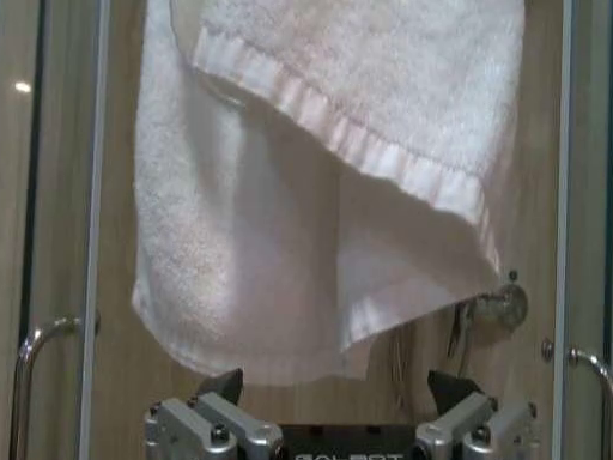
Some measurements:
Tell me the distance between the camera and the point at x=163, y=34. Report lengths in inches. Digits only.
9.9

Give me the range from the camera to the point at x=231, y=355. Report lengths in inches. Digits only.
9.6

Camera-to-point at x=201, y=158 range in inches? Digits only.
9.9

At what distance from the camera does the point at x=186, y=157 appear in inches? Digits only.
10.0

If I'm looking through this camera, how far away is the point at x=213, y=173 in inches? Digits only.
9.8

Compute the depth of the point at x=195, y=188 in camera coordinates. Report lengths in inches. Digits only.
9.9

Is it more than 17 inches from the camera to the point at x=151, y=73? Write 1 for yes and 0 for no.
0

